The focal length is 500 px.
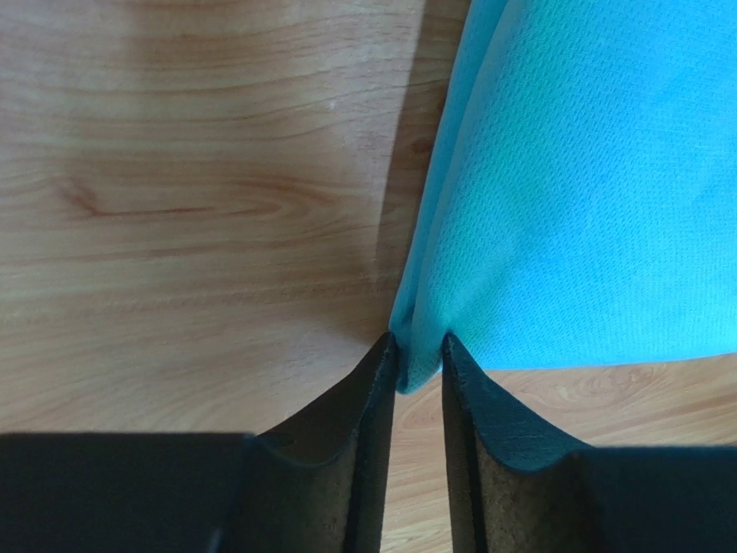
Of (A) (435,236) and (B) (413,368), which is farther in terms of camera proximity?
(B) (413,368)

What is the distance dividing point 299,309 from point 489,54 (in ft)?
0.252

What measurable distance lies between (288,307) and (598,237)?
88 mm

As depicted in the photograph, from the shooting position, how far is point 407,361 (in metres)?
0.146

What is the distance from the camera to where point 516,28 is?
0.102 m

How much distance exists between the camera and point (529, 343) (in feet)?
0.500

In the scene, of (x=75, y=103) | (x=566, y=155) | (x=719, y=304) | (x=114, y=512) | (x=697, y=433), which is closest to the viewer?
(x=114, y=512)

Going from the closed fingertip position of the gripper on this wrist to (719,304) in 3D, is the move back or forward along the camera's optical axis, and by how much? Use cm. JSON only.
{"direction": "forward", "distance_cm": 2.1}

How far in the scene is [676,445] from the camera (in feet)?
0.918

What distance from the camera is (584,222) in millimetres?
131

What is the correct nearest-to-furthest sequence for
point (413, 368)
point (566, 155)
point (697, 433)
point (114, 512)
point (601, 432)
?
point (114, 512)
point (566, 155)
point (413, 368)
point (601, 432)
point (697, 433)

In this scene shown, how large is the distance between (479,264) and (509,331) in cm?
2.9

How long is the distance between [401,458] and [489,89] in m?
0.140

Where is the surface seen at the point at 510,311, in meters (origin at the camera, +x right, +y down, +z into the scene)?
(0.041, 0.010, 0.142)

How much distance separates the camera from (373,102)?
0.108 m

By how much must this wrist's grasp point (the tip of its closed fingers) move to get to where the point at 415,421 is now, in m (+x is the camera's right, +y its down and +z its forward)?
(0.002, 0.032, 0.031)

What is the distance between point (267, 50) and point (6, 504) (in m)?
0.085

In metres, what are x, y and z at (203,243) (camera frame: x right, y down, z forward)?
(-0.036, -0.007, 0.115)

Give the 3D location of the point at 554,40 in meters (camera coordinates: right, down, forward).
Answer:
(0.040, -0.050, 0.103)

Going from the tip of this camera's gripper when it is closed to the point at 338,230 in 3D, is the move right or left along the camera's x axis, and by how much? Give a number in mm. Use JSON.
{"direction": "left", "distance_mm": 22}

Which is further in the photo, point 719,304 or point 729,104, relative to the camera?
point 719,304

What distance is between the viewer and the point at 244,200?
0.367 ft

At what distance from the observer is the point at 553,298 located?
0.472 feet

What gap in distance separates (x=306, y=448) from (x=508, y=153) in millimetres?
81

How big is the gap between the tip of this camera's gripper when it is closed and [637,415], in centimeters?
16.1

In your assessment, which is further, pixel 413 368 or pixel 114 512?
pixel 413 368

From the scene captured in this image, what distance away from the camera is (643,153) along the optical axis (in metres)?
0.124
